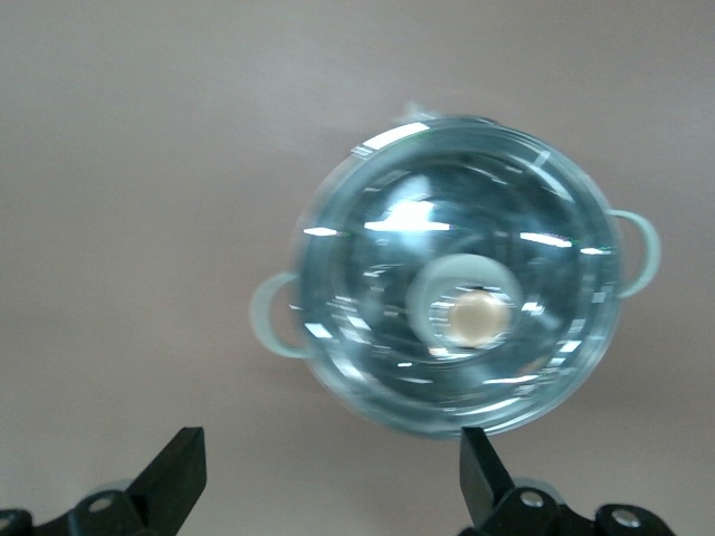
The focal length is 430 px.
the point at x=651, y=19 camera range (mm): 393
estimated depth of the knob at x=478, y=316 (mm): 289
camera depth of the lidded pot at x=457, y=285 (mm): 290
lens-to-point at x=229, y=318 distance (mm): 469
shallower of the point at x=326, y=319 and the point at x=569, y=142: point at x=326, y=319
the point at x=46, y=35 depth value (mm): 412
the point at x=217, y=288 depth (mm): 462
